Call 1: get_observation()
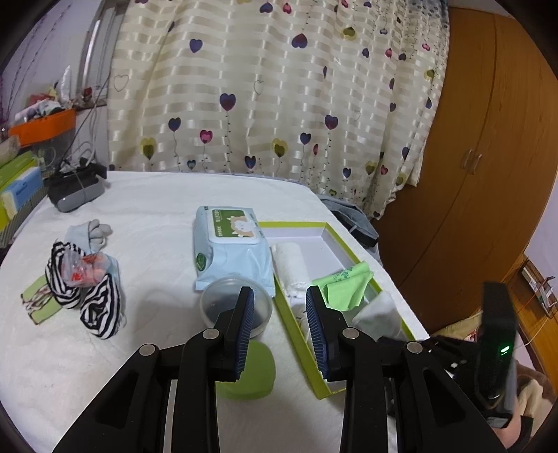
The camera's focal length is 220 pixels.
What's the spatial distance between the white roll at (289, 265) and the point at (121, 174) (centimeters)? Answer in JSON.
{"result_cm": 49.9}
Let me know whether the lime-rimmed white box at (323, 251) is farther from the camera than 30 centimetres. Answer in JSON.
{"result": true}
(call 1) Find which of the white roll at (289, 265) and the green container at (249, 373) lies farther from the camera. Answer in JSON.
{"result": "white roll"}
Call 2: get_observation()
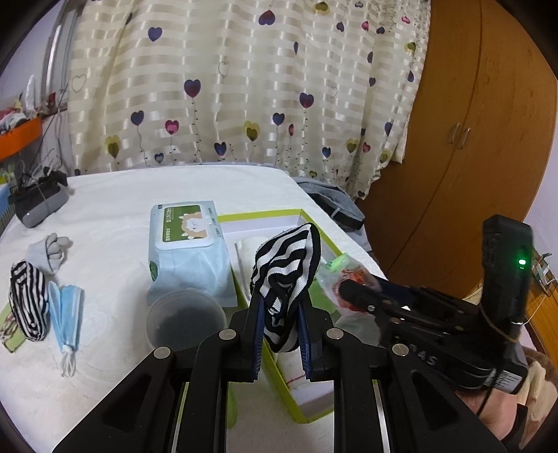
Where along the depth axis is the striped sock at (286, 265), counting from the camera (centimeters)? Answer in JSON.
{"result_cm": 11.1}
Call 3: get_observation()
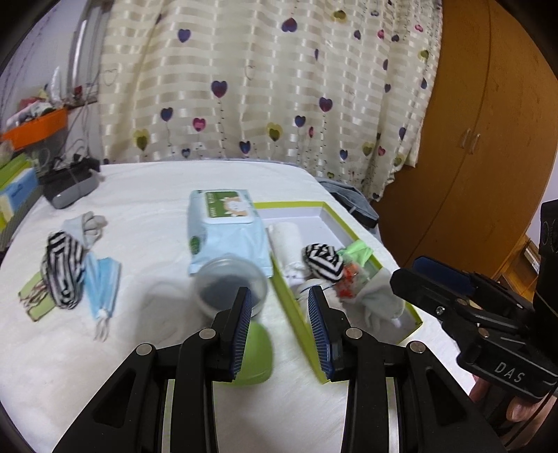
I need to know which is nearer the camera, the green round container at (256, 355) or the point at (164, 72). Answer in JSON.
{"result": "green round container at (256, 355)"}
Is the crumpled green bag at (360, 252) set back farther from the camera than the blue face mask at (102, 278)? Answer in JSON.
{"result": true}
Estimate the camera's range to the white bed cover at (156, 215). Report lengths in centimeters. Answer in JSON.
{"result_cm": 32.7}
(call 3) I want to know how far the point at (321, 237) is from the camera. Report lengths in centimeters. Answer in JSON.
{"result_cm": 36.7}
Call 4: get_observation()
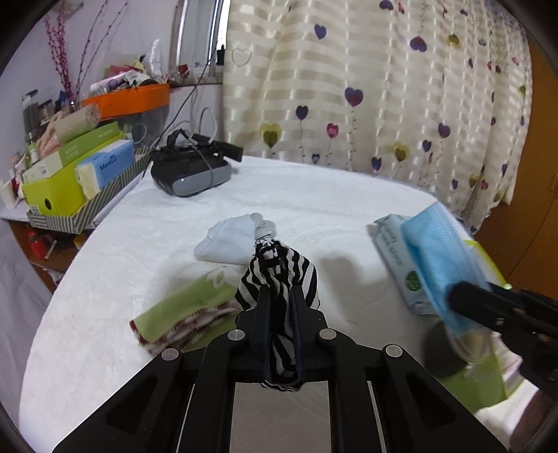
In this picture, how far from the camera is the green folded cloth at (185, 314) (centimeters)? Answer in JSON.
{"result_cm": 14.6}
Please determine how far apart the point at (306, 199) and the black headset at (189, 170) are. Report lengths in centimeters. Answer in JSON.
{"result_cm": 20.2}
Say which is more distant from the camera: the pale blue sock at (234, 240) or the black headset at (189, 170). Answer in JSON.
{"result": "black headset"}
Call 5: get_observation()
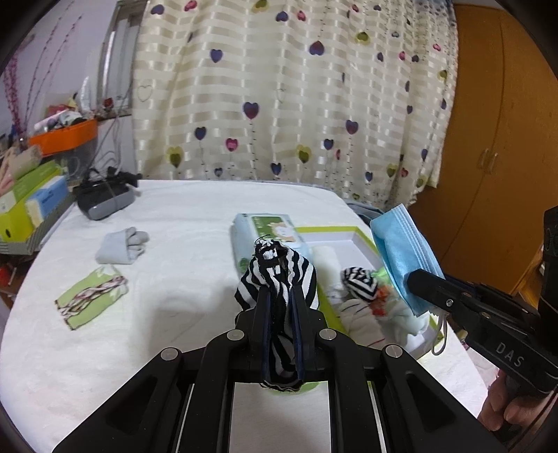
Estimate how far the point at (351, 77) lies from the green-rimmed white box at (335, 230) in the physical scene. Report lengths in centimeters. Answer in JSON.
{"result_cm": 69.6}
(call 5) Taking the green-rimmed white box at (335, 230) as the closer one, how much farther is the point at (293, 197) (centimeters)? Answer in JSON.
{"result_cm": 15.1}
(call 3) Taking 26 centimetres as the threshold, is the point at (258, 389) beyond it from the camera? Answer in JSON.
{"result": false}
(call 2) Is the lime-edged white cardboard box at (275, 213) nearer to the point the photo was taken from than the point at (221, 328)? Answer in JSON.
{"result": false}
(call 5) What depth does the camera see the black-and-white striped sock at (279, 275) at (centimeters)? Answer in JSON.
{"result_cm": 11.9}
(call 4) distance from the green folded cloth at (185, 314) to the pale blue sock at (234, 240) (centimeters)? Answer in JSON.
{"result_cm": 9.3}
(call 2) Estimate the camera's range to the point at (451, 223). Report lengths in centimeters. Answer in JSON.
{"result_cm": 67.5}
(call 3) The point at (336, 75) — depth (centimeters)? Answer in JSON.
{"result_cm": 65.4}
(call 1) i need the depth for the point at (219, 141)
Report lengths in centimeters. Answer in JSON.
{"result_cm": 68.9}
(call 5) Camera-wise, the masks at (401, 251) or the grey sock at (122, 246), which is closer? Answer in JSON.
{"result": "masks"}
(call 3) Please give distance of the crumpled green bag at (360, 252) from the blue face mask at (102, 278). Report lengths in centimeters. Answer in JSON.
{"result_cm": 34.1}
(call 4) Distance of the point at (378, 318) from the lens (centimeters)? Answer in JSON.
{"result_cm": 20.2}
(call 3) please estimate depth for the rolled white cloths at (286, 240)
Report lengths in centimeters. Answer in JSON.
{"result_cm": 30.1}
